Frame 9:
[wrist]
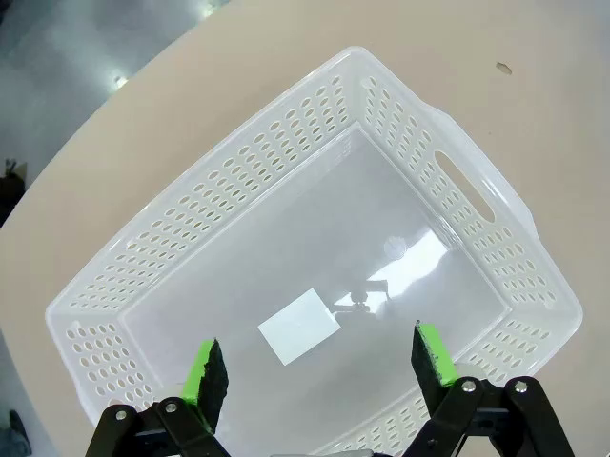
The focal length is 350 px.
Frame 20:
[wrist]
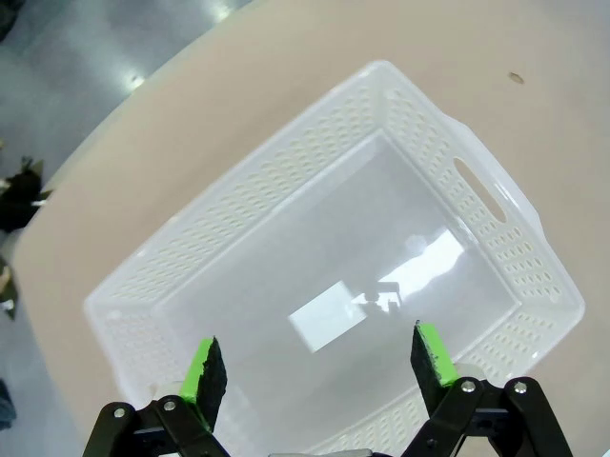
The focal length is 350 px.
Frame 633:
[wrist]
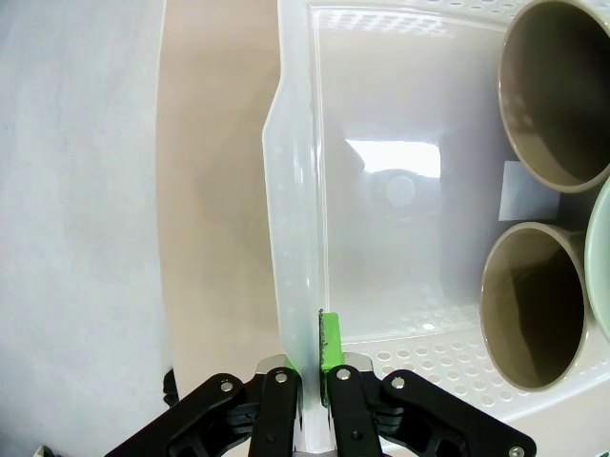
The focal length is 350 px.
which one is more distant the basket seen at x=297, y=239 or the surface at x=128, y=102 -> the surface at x=128, y=102
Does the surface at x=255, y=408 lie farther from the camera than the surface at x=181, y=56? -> no
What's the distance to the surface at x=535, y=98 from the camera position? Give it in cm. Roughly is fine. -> about 14 cm
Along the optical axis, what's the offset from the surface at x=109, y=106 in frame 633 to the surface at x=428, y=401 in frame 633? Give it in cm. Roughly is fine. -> about -93 cm
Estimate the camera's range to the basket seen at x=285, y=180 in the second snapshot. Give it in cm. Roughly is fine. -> about 25 cm
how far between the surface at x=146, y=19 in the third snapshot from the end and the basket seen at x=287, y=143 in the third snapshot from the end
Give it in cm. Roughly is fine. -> about 177 cm
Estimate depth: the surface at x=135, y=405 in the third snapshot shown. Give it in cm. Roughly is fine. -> about 147 cm
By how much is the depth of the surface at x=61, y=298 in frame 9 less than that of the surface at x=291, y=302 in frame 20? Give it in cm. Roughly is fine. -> 7 cm
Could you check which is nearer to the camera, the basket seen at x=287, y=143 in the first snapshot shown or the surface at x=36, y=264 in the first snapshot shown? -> the basket seen at x=287, y=143 in the first snapshot shown
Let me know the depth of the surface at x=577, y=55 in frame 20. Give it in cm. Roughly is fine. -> about 24 cm
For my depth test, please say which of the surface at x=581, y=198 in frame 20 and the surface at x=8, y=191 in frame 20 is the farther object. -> the surface at x=8, y=191 in frame 20
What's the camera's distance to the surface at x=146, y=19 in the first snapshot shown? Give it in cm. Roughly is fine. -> about 140 cm
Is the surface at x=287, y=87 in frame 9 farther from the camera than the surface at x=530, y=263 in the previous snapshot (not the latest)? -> yes
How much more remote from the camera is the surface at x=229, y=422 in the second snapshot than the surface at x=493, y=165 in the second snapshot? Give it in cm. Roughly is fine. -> about 8 cm
